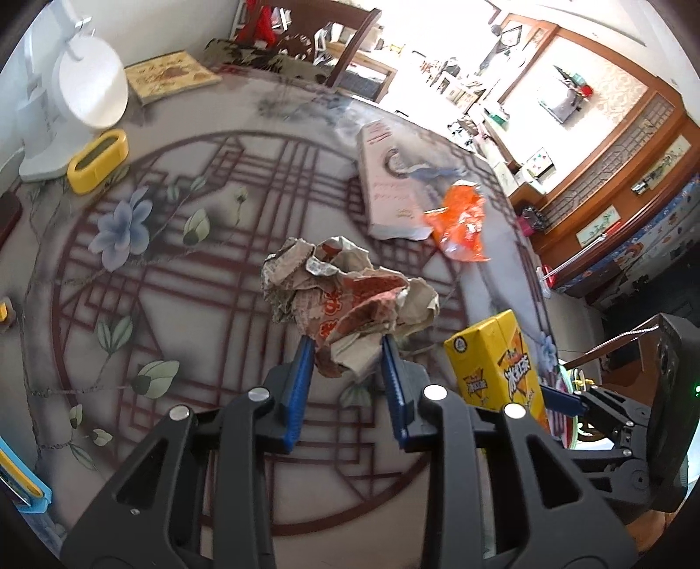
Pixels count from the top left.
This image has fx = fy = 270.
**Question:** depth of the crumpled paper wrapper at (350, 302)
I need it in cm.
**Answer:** It's about 12.3 centimeters away.

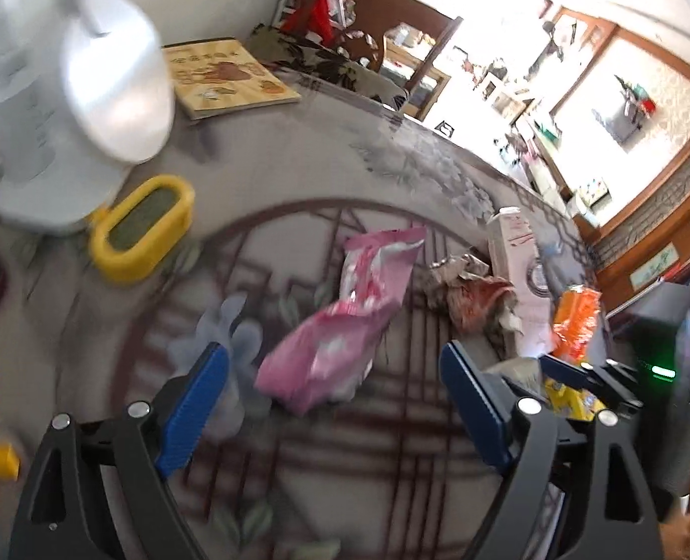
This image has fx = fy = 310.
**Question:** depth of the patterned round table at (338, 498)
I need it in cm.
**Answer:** It's about 16.0 centimeters away.

